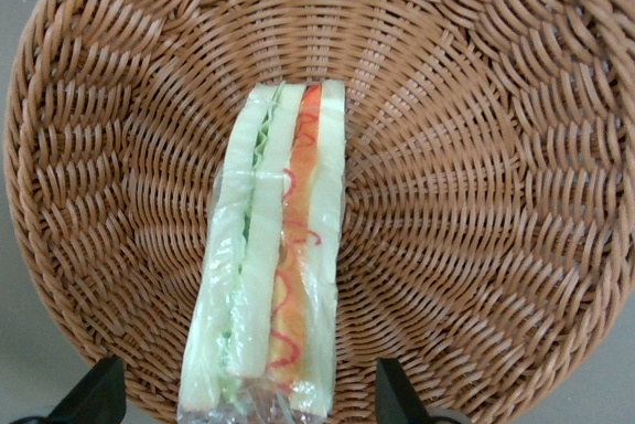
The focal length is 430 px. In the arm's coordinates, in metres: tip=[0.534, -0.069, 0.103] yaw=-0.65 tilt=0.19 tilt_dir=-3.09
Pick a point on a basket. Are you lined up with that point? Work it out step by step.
Basket: pixel (459, 177)
Going straight down, the gripper lands at: (253, 364)
Gap right in the image ~ 0.091 m
Gap up in the image ~ 0.057 m
Image right, in the arm's axes = (cos(yaw), sin(yaw)) = (cos(-0.65), sin(-0.65)) = (0.796, -0.605)
Image up, in the arm's axes = (-sin(yaw), cos(yaw)) = (0.605, 0.796)
Move = gap right * image right + gap up * image up = 0.091 * (0.796, -0.605) + 0.057 * (0.605, 0.796) = (0.107, -0.010) m
New position = tip + move = (0.534, -0.069) + (0.107, -0.010) = (0.641, -0.079) m
Length of the move = sqrt(0.107**2 + (-0.010)**2) = 0.107 m
Lined up (within 0.02 m)? 0.107 >= 0.02, so no
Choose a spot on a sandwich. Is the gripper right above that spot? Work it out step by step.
Sandwich: pixel (271, 255)
Going straight down, the gripper lands at: (253, 364)
Gap right in the image ~ 0.007 m
Gap up in the image ~ 0.043 m
Image right, in the arm's axes = (cos(yaw), sin(yaw)) = (cos(-0.65), sin(-0.65)) = (0.796, -0.605)
Image up, in the arm's axes = (-sin(yaw), cos(yaw)) = (0.605, 0.796)
Move = gap right * image right + gap up * image up = 0.007 * (0.796, -0.605) + 0.043 * (0.605, 0.796) = (0.032, 0.030) m
New position = tip + move = (0.534, -0.069) + (0.032, 0.030) = (0.566, -0.039) m
Length of the move = sqrt(0.032**2 + 0.030**2) = 0.044 m
Lined up (within 0.02 m)? 0.044 >= 0.02, so no
